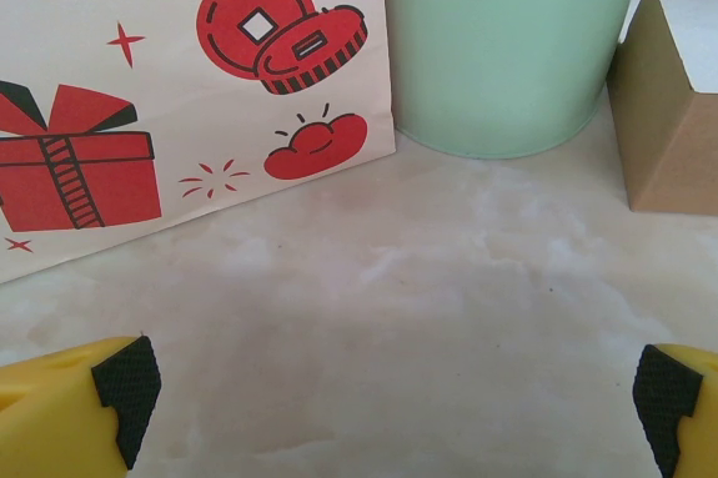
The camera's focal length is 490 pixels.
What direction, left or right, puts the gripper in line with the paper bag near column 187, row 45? left
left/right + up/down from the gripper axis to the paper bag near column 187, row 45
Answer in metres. 0.059 m left and 0.047 m up
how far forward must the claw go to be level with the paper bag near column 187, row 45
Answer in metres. 0.073 m
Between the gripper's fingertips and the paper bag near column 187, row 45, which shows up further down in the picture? the gripper's fingertips
